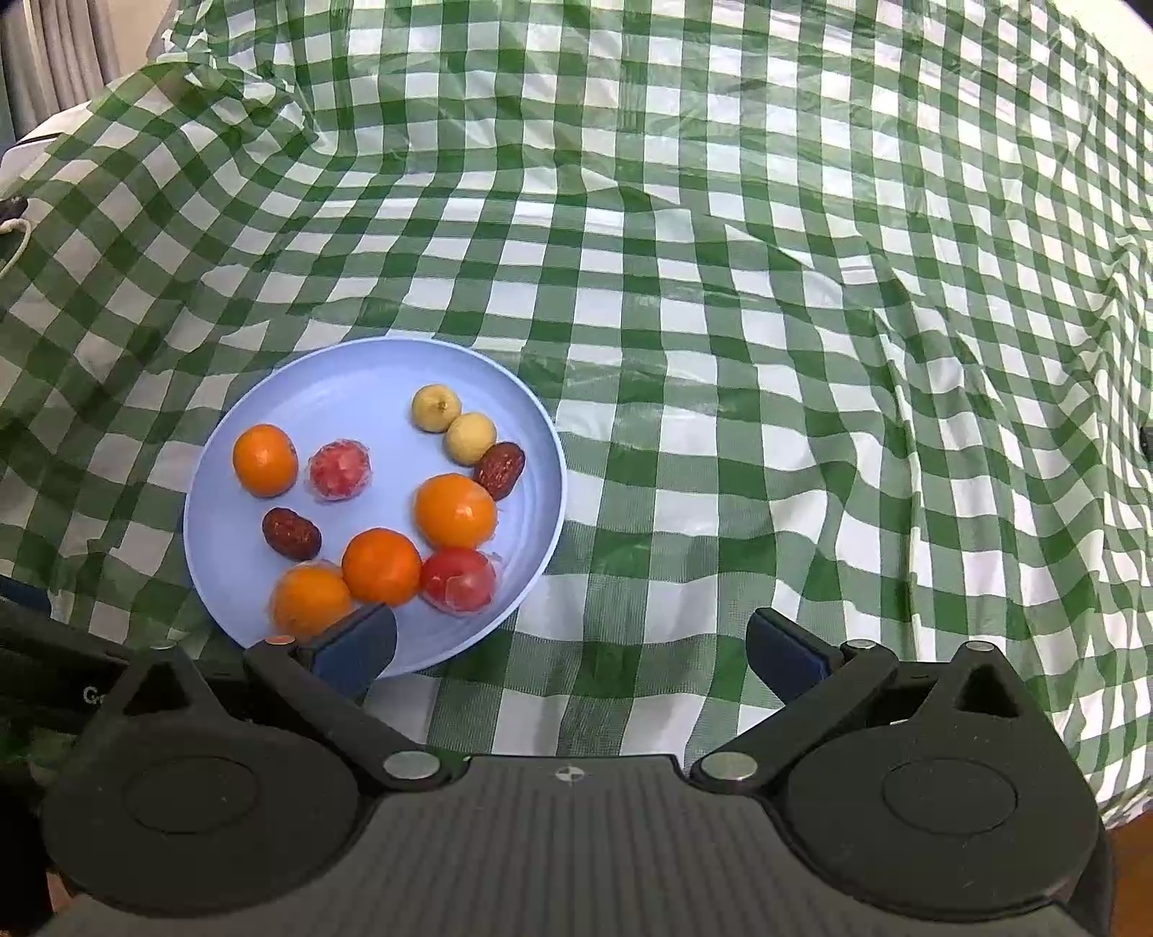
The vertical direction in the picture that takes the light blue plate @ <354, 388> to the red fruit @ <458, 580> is down.
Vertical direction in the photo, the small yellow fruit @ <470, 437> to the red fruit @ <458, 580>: down.
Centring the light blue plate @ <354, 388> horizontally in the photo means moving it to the right.
